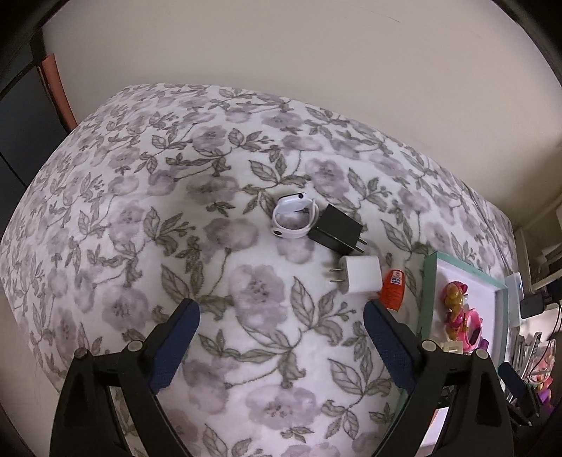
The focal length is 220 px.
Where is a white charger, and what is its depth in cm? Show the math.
Position in the image: (360, 280)
Edges: (355, 255), (356, 293)
Apparent size = √((356 - 355)² + (293 - 255)²) = 38 px
Physical size ≈ 4.1 cm
Depth = focal length × physical size / apparent size = 220 × 4.1 / 38 = 23.7 cm
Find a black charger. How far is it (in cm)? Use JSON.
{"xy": [336, 229], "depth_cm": 23.8}
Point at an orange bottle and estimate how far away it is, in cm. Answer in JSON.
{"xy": [394, 289], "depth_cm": 22.1}
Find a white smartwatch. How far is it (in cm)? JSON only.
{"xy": [294, 217], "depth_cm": 27.1}
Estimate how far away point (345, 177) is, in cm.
30.8
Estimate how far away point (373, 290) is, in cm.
21.6
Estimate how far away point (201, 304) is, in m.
0.215
